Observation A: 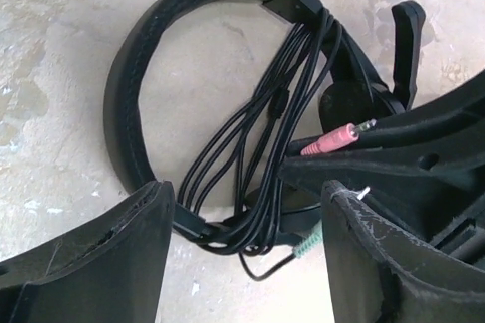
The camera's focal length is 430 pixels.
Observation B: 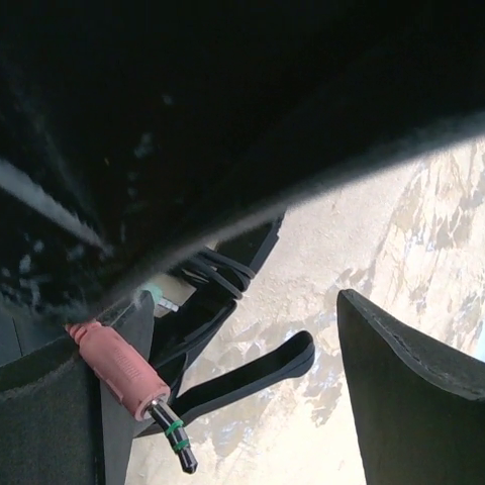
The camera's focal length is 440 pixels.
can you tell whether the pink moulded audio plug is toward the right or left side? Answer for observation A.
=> right
